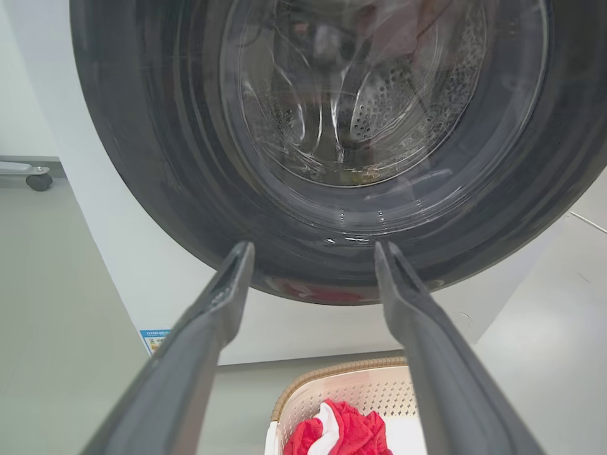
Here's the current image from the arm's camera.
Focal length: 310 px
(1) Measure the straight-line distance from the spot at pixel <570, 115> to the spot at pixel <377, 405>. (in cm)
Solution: 45.4 cm
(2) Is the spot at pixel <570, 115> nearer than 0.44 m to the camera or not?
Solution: yep
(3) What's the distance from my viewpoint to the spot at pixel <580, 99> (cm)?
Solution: 28.5 cm
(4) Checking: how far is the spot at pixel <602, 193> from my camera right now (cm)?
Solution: 137.2 cm
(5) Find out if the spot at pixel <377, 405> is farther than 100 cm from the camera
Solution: nope
